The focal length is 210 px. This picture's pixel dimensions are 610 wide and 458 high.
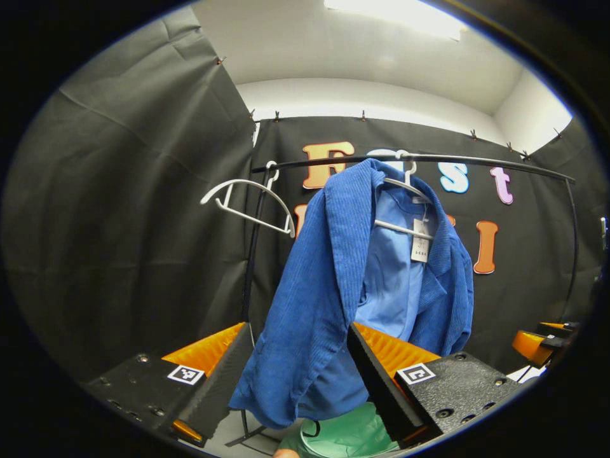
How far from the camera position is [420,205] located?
0.376 metres

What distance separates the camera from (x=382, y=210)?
34.1 centimetres

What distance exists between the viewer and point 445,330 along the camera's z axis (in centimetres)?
31.1

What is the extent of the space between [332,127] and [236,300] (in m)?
1.182

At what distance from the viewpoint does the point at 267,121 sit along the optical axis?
1.180 m

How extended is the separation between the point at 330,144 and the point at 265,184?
68.9cm

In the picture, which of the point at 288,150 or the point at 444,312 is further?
the point at 288,150

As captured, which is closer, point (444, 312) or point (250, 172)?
point (444, 312)

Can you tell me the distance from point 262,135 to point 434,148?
1.039m

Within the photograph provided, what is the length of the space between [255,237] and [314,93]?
1542 millimetres

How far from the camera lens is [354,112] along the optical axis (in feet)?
3.576

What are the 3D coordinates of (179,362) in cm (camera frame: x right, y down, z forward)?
(-6.4, 7.8, 6.7)

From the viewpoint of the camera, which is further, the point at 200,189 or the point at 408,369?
the point at 200,189

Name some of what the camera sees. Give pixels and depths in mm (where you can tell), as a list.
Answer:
- jacket (309, 299): 223 mm
- hamper (347, 436)

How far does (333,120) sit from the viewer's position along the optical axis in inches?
42.09

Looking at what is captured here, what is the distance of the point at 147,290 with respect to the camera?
17.42 inches

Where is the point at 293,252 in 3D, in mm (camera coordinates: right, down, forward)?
(-14, 33, 250)

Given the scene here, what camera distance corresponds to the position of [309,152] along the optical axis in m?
1.041
